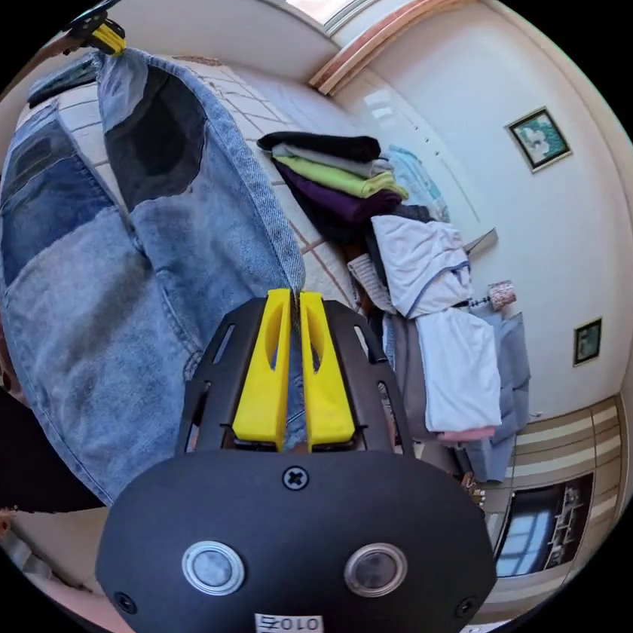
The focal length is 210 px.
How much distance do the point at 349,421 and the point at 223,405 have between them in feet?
0.141

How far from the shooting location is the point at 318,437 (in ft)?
0.198

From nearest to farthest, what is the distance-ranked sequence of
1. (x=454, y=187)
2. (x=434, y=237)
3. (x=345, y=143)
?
(x=345, y=143), (x=434, y=237), (x=454, y=187)

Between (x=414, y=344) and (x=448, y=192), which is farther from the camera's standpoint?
(x=448, y=192)

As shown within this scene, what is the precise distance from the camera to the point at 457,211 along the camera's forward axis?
1424mm

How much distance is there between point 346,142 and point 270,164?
0.784ft

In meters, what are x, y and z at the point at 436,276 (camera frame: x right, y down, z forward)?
(0.296, -0.097, 0.468)

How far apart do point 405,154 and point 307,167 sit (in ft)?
4.513

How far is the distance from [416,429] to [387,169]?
61.6 cm

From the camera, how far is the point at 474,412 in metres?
0.346

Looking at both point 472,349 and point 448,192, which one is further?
point 448,192

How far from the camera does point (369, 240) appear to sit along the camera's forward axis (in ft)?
1.631

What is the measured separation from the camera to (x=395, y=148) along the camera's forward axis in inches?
50.31

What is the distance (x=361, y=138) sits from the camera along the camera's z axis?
1.061ft

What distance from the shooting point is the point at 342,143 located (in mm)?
355

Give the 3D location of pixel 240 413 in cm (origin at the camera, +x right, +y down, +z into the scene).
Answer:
(-2.5, 3.2, 6.3)

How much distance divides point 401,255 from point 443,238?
17.2cm

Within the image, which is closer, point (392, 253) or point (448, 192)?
point (392, 253)

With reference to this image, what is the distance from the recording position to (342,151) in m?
0.378

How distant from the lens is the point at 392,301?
0.460 metres

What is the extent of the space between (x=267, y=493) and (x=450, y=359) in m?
0.471

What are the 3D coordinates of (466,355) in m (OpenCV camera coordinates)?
(0.342, 0.085, 0.409)

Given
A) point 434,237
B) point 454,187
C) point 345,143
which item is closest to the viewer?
point 345,143
